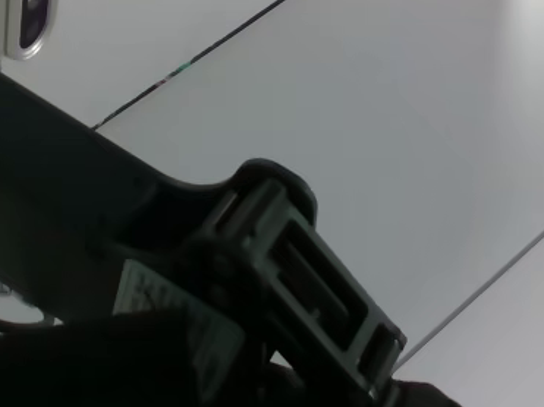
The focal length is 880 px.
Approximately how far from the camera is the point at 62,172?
208 mm

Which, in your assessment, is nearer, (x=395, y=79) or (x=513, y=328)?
(x=513, y=328)

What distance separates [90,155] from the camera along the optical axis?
212 millimetres

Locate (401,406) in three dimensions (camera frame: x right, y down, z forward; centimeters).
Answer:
(2.9, 4.6, 20.3)

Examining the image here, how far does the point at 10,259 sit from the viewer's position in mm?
226

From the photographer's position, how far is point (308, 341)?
0.615ft

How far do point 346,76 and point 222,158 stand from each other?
14.5 centimetres

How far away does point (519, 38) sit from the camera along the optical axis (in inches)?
32.60

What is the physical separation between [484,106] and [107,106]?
0.351 metres

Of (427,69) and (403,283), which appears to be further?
(427,69)

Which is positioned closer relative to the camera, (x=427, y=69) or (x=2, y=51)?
(x=2, y=51)

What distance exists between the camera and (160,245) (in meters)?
0.204

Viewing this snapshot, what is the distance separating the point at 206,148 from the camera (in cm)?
81.2

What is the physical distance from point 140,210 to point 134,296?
2.0 cm

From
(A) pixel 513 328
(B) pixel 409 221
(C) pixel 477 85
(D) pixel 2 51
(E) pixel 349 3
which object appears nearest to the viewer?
(D) pixel 2 51

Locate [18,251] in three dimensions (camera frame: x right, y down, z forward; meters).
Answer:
(-0.064, 0.012, 0.222)

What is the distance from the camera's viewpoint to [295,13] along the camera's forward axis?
938 millimetres

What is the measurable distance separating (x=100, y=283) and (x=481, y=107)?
0.612 m

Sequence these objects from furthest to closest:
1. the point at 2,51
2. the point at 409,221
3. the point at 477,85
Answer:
the point at 477,85
the point at 409,221
the point at 2,51

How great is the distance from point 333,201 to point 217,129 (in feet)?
0.514

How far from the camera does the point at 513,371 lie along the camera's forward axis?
0.580m

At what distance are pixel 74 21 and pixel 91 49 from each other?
33mm

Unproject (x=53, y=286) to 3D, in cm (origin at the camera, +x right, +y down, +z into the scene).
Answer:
(-5.6, 2.1, 22.3)
